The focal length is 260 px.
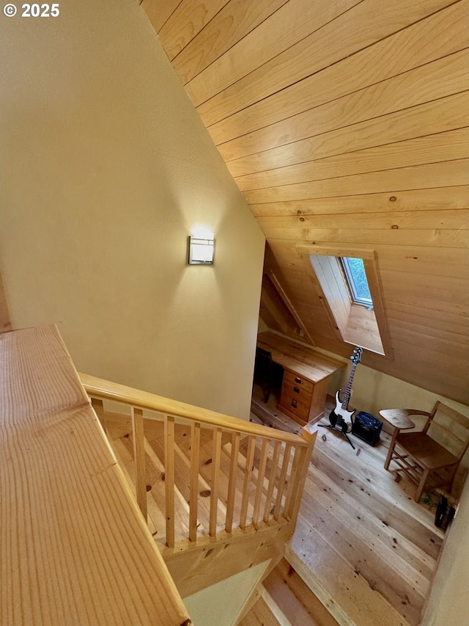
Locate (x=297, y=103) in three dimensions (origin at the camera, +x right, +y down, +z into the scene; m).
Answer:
(0.29, -0.96, 1.20)

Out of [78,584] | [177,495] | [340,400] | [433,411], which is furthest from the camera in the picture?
[340,400]

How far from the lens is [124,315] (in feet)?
5.63

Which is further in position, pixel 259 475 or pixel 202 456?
pixel 202 456

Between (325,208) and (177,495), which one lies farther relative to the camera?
(325,208)

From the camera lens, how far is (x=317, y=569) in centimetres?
183

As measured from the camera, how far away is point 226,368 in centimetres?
247

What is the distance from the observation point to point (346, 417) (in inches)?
123

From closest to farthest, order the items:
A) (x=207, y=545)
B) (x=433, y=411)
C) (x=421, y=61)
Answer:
(x=421, y=61) → (x=207, y=545) → (x=433, y=411)

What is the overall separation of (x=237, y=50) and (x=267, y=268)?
2.00 m

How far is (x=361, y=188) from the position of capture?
1.45 meters

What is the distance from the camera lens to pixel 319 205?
1.75 metres

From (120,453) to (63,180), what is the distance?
5.15 ft

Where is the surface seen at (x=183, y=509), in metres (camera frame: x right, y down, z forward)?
(-0.27, 1.03, 1.37)

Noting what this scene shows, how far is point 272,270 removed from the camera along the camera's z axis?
9.69 feet

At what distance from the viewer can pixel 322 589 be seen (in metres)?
1.73

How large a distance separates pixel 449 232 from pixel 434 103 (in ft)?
2.23

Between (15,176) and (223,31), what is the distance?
1.13 meters

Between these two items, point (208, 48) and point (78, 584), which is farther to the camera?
point (208, 48)

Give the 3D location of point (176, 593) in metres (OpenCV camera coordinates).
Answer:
(-0.06, 0.28, 0.26)

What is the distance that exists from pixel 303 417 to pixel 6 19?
387 cm

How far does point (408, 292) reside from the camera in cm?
190

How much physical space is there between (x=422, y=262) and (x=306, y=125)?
107cm
